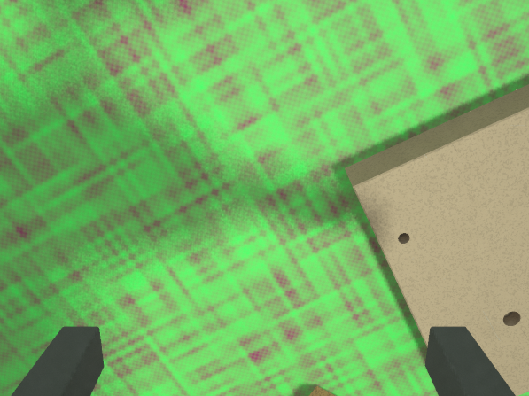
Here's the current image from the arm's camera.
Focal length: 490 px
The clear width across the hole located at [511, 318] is 0.7 centimetres.
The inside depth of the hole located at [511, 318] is 0.6 centimetres.
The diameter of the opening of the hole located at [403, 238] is 0.4 centimetres.
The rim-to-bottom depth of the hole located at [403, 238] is 0.6 centimetres.
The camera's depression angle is 68°.
